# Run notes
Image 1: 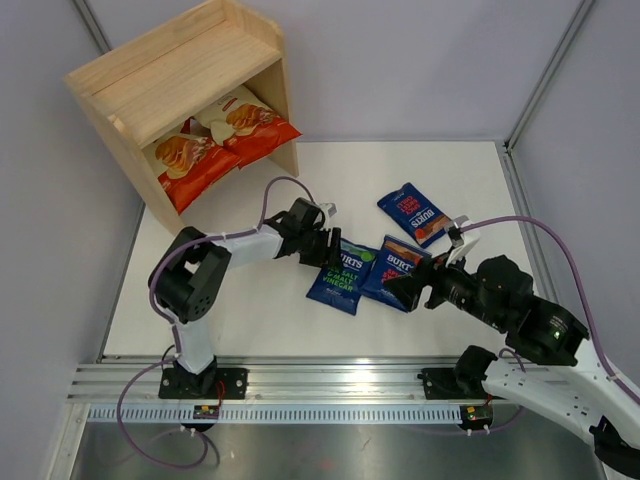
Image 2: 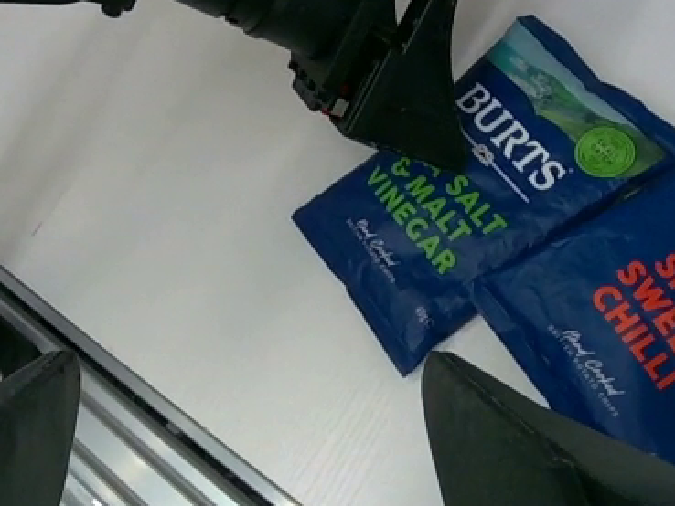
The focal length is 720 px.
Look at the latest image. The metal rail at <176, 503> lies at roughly four hundred forty-six millimetres from the camera.
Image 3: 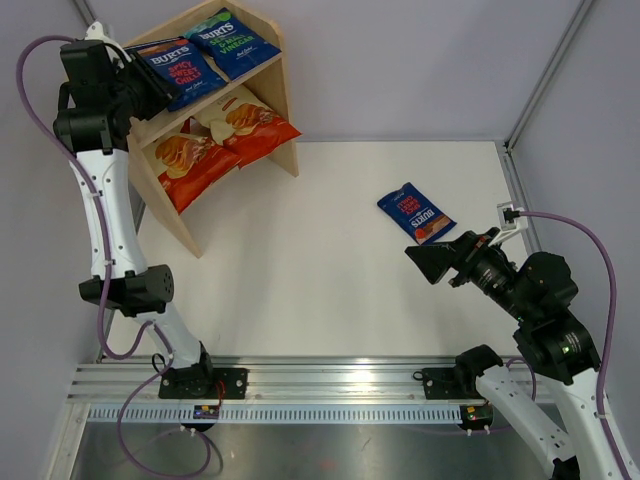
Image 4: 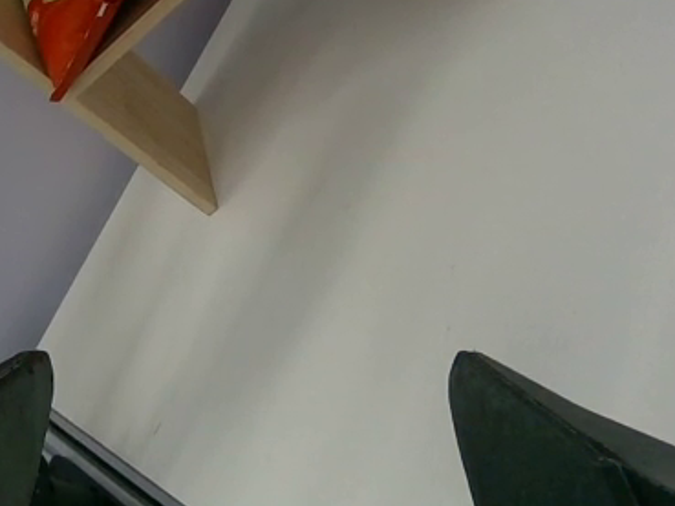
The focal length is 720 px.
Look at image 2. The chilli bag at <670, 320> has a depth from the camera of three hundred sixty-three millimetres.
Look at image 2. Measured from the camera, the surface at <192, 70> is five hundred seventy-one millimetres away.
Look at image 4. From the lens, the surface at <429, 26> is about seven hundred thirteen millimetres away.
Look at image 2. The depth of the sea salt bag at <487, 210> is four hundred fourteen millimetres.
